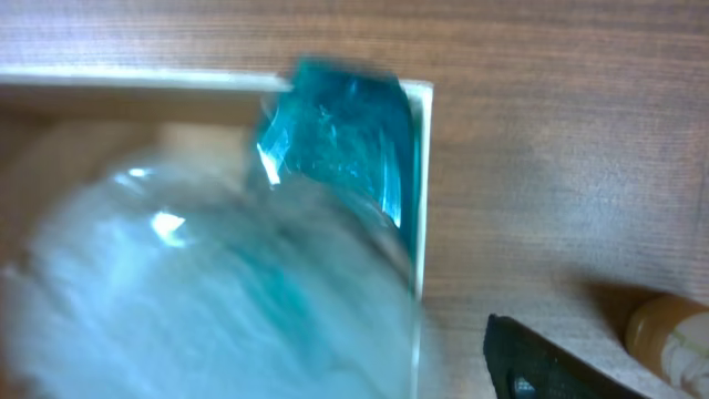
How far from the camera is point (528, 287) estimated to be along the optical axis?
0.205 m

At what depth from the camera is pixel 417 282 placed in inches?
8.11

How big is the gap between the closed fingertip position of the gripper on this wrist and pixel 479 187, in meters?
0.134

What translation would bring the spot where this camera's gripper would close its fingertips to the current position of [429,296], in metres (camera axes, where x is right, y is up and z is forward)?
(0.045, -0.022, 0.112)

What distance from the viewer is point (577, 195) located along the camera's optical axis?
200 mm

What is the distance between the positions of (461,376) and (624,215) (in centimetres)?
13.1

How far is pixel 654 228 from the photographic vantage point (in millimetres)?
201

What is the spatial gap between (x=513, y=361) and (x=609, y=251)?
0.165 m

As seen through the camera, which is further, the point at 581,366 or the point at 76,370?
the point at 76,370

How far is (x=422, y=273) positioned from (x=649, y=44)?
175mm

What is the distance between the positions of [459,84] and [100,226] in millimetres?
218

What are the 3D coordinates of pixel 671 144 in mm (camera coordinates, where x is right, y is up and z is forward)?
(177, 30, 197)

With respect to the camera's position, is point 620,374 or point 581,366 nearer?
point 581,366

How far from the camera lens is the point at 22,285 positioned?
210mm

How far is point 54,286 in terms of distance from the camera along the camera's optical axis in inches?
8.24

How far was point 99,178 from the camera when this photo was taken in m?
0.203

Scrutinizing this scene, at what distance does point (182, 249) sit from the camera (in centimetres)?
20.1

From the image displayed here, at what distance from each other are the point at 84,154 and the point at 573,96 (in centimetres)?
27.6

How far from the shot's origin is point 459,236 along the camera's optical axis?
20.3 cm

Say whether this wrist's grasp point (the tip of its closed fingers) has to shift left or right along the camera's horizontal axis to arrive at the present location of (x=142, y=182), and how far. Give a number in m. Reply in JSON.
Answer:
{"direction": "left", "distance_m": 0.118}

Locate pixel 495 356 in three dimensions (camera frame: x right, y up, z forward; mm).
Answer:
(36, -40, 89)

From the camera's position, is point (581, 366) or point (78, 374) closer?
point (581, 366)

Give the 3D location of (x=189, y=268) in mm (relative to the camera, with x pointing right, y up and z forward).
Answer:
(-90, -39, 199)

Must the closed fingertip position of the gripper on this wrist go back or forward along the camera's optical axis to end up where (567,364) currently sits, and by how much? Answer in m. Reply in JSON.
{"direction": "back", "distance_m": 0.029}

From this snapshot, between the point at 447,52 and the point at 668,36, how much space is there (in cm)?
11.9
